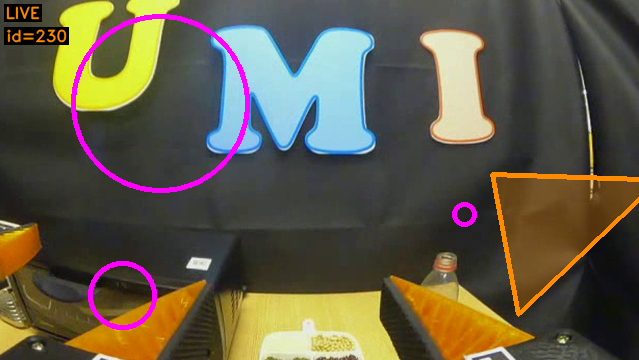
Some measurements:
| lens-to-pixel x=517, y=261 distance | 28.9 inches |
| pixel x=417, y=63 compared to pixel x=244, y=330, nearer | Pixel x=244, y=330 |
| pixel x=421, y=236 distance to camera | 27.4 inches |
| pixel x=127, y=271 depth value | 13.6 inches |
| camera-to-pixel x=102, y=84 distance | 22.3 inches |
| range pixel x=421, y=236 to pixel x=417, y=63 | 16.6 inches |
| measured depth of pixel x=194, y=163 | 24.4 inches |
